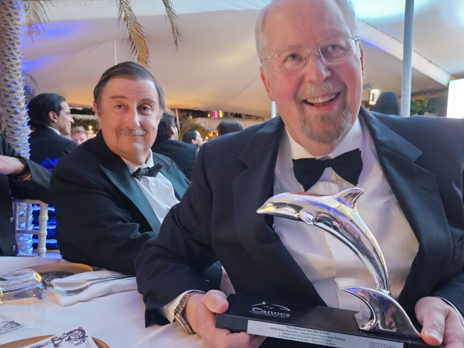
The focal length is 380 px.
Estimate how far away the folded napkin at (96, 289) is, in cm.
114.6
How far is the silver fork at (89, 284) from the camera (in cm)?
111.8
